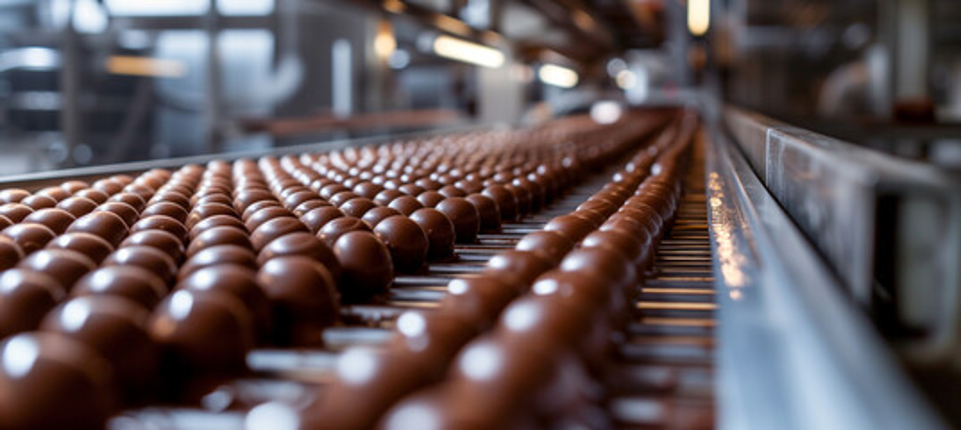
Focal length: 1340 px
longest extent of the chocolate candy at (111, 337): 24 mm
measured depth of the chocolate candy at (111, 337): 287 mm
